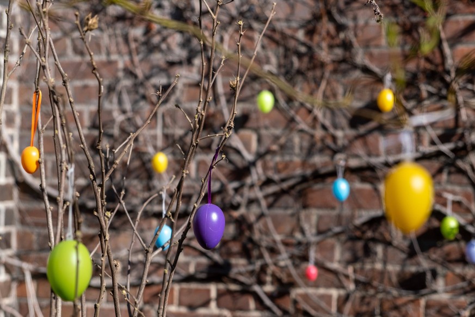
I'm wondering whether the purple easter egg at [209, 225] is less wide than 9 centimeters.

Yes

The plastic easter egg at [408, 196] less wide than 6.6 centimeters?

Yes

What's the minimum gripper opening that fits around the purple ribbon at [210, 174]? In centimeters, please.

About 0.3 centimeters.

